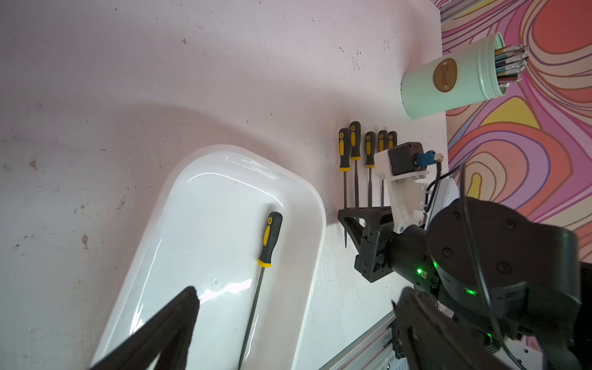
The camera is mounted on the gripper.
> I'm about to grab the mint-green cup at x=432, y=93. How wide is it? In millimetres, please.
Best guess: 98 millimetres.
> depth of the mint-green cup at x=432, y=93
In millimetres, please.
Its depth is about 420 millimetres.
